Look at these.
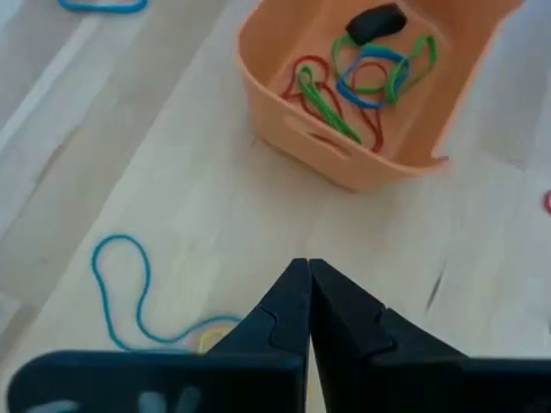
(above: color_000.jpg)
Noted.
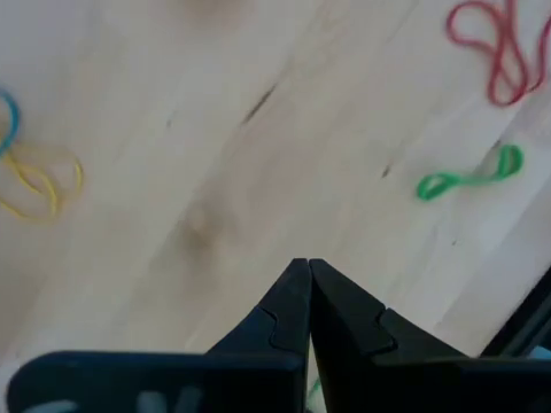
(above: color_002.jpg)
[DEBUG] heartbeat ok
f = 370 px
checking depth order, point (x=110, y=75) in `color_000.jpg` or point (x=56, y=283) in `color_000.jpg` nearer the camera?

point (x=56, y=283) in `color_000.jpg`

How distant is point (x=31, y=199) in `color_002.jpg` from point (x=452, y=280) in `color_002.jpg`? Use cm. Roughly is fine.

27

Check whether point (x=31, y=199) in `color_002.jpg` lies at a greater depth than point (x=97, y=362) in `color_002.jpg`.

Yes

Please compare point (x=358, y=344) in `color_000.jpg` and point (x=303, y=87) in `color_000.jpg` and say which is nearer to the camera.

point (x=358, y=344) in `color_000.jpg`

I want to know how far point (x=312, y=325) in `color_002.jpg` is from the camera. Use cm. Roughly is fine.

9

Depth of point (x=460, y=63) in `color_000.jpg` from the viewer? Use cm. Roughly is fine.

29

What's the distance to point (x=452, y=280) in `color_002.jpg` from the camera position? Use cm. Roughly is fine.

25

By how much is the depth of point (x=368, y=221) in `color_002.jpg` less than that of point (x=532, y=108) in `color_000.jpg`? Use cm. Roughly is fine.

9

